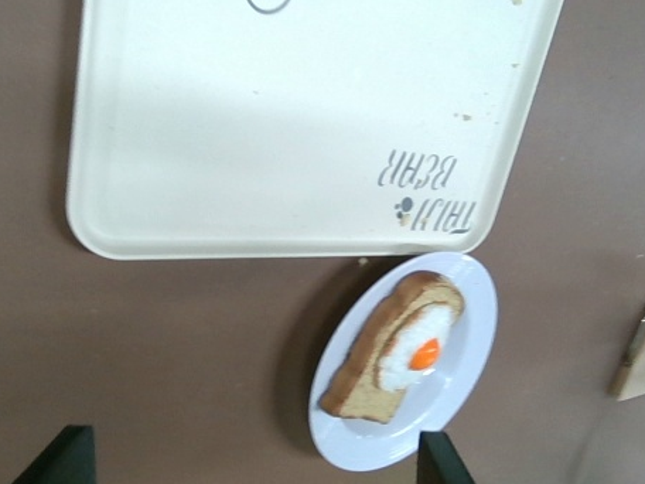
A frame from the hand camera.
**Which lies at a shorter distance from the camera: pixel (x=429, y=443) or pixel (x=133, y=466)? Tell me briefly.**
It looks like pixel (x=429, y=443) is nearer.

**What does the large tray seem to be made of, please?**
Most likely plastic

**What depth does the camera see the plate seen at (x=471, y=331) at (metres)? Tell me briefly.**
It's roughly 0.531 m from the lens.

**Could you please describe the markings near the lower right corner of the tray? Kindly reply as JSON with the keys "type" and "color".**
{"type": "upside-down lettering with a small motif", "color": "grey"}

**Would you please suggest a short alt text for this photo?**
Egg on toast beside a tray

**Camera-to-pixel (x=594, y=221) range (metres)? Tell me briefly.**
Approximately 0.659 m.

